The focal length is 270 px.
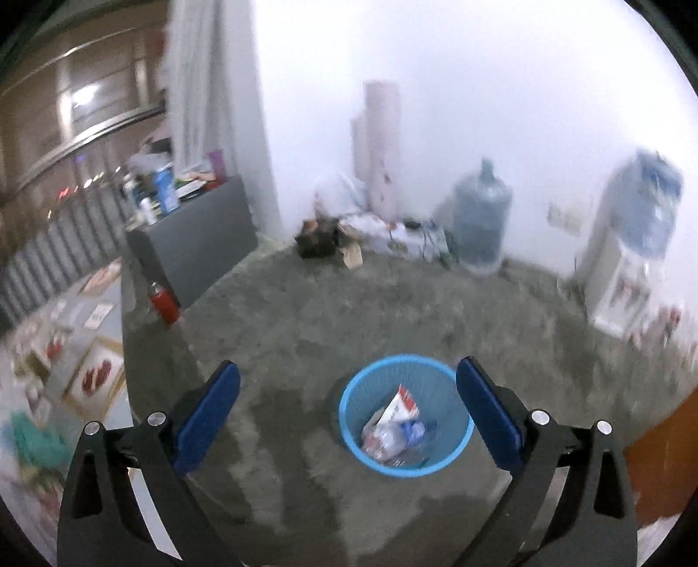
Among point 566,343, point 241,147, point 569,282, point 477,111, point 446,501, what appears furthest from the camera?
point 241,147

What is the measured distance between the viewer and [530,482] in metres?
0.041

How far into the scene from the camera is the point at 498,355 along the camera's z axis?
2.394 feet

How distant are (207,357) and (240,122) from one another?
106.4 centimetres

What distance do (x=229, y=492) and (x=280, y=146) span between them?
1300mm

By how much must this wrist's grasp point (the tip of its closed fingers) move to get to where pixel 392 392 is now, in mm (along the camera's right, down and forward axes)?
(104, 197, 438)

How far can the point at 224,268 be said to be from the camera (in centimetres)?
117.6

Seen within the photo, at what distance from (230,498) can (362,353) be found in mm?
568

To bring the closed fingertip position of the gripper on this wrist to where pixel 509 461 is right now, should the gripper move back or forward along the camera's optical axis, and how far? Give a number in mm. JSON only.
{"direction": "back", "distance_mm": 71}

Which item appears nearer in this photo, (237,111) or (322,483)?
(322,483)

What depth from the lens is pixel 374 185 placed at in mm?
1261

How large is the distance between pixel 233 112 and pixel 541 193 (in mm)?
1486

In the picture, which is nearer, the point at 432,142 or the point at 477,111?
the point at 477,111

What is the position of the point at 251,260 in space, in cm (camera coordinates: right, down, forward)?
(-46.9, -13.8, 126.6)

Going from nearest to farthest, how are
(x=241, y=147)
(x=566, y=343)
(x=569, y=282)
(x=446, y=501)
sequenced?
1. (x=446, y=501)
2. (x=566, y=343)
3. (x=569, y=282)
4. (x=241, y=147)

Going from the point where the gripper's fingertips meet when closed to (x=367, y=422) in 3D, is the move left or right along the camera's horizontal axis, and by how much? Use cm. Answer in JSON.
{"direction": "right", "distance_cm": 4.8}

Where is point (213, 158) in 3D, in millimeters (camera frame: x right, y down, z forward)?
(-592, -582, 997)

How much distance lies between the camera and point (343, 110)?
1.232 meters

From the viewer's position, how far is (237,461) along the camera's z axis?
542 mm

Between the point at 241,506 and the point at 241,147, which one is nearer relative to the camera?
the point at 241,506

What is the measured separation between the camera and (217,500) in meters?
0.449

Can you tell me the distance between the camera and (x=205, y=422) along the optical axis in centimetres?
7.4

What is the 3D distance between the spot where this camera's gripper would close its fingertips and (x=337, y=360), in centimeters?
68.1

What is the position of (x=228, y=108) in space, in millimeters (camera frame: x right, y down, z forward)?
(-593, -911, 1039)

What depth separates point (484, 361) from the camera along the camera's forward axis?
0.723 meters

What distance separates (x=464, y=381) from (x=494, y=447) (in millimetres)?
34

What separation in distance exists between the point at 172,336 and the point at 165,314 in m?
0.110
